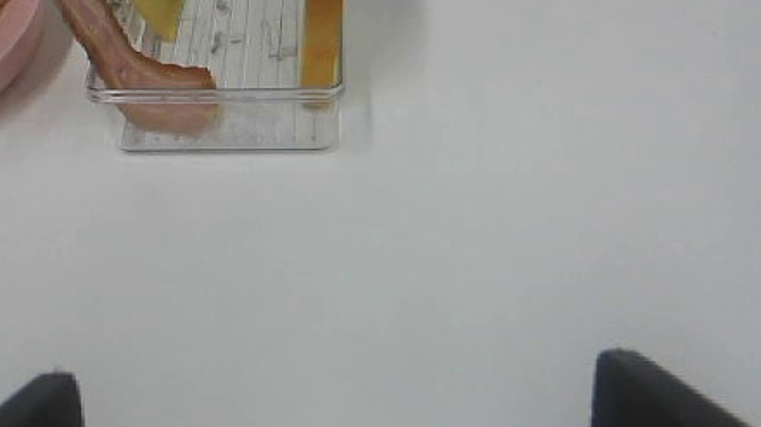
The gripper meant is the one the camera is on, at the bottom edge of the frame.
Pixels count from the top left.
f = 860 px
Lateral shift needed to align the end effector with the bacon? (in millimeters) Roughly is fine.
98 mm left

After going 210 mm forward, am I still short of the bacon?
yes

